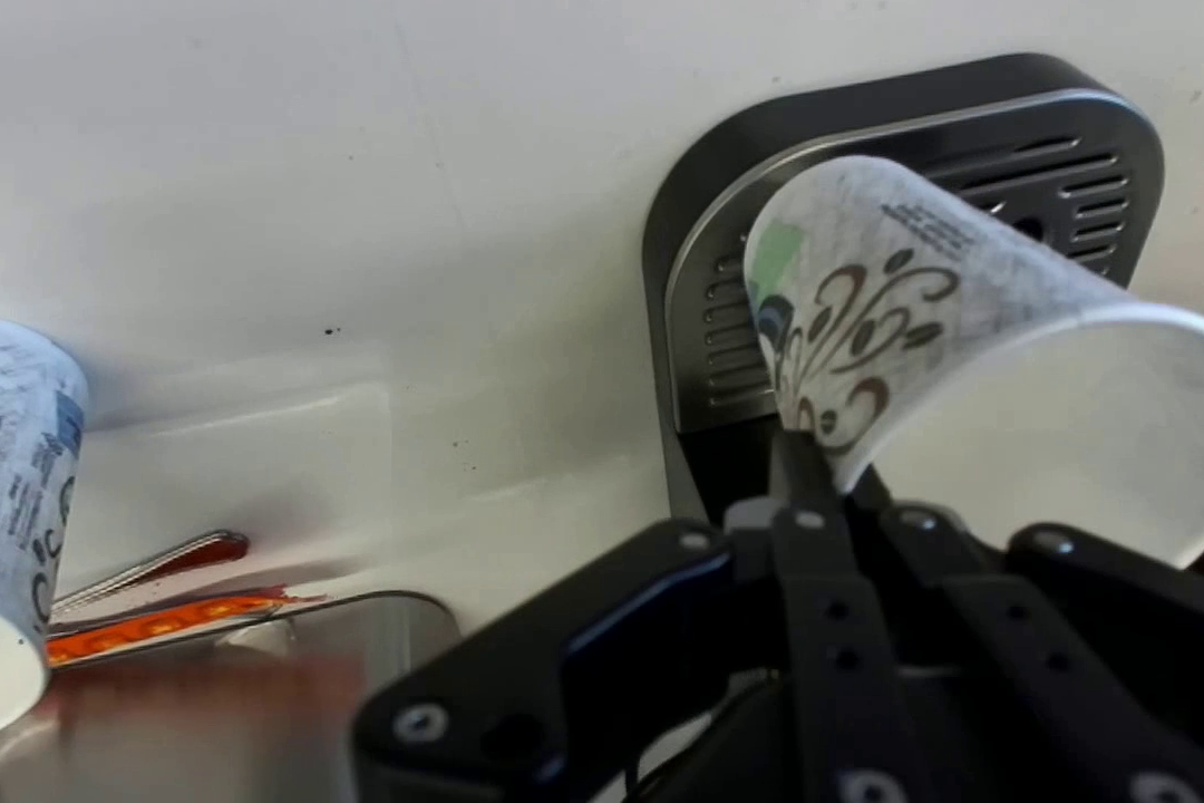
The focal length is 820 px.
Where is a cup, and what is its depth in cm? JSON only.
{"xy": [16, 388], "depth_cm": 25.7}
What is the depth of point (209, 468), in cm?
33.9
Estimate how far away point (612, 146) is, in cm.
28.8
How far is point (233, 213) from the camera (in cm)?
27.0
